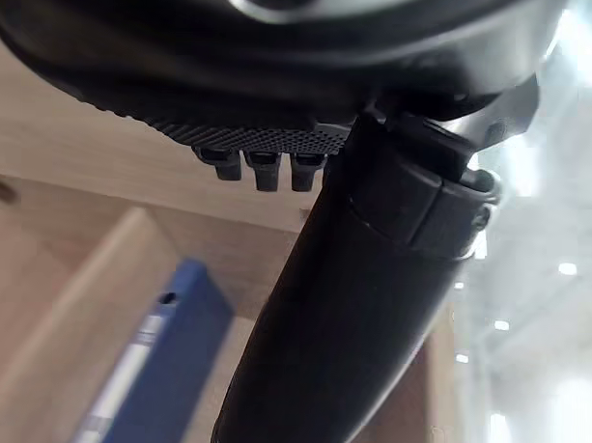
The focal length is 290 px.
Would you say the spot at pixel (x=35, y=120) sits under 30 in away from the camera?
Yep.
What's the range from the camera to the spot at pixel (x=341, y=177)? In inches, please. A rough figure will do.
That's 2 in.
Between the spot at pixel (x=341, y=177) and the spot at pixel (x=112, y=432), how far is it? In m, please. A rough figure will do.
That's roughly 0.41 m.
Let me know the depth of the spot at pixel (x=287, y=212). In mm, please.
337 mm.
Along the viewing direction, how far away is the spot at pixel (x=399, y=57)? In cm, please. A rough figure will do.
Around 4 cm.
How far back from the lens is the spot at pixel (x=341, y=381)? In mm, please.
It's 58 mm away.
